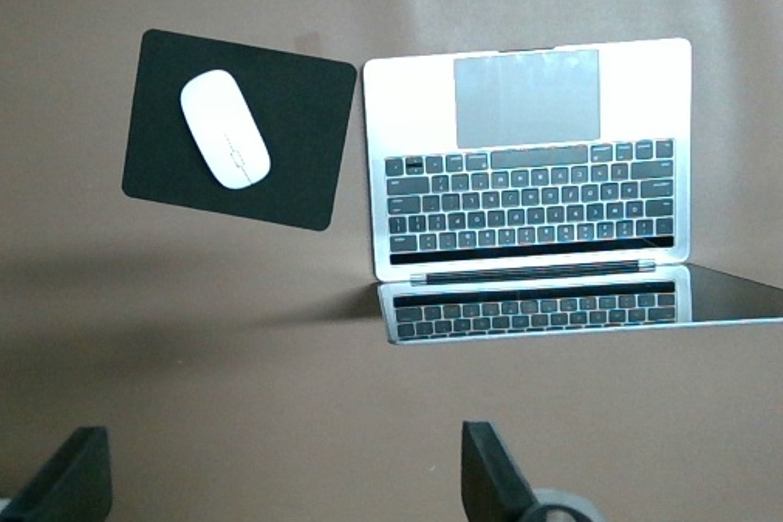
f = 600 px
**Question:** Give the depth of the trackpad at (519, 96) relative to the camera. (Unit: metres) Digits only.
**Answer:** 0.55

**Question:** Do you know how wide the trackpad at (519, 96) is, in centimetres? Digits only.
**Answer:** 8

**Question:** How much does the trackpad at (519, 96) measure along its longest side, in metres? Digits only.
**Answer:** 0.13

